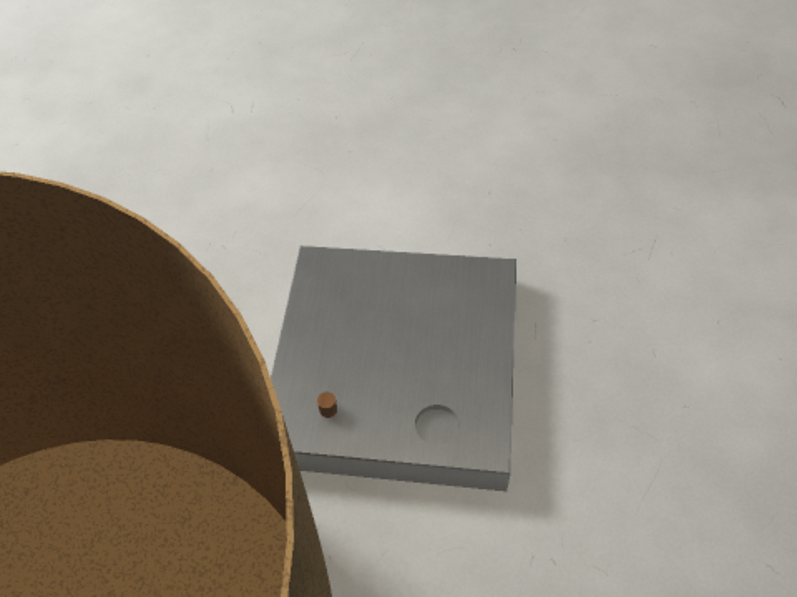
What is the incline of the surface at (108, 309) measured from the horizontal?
89 deg.
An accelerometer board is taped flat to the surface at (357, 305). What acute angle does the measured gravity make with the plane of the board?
90 deg.
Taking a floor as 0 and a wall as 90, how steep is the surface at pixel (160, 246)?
89 deg.
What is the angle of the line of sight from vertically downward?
35 deg.
